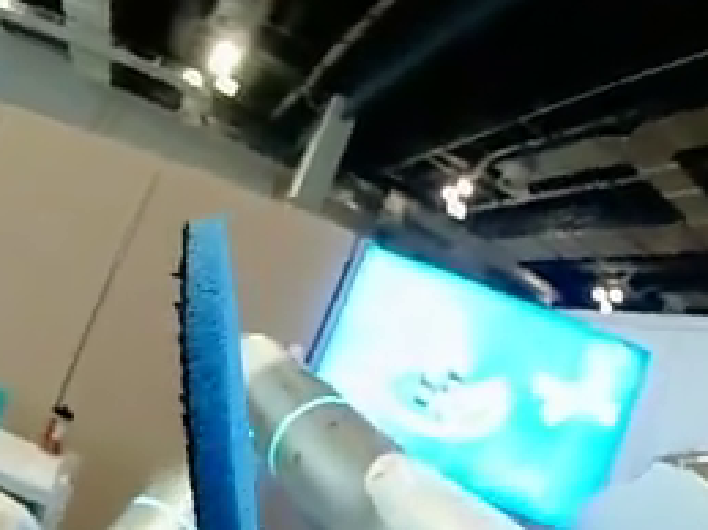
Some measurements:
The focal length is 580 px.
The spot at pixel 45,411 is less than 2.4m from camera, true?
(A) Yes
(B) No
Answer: A
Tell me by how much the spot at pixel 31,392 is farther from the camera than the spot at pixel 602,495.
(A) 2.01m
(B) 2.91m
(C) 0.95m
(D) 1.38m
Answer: D
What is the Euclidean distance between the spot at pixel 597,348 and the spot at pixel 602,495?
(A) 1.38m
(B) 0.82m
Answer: A
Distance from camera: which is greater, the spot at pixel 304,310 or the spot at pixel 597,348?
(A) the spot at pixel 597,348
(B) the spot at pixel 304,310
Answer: B
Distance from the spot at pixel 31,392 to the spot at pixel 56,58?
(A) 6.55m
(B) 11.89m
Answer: A
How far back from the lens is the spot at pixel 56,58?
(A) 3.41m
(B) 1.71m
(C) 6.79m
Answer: C
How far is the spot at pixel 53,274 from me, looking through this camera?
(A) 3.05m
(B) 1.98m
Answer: B
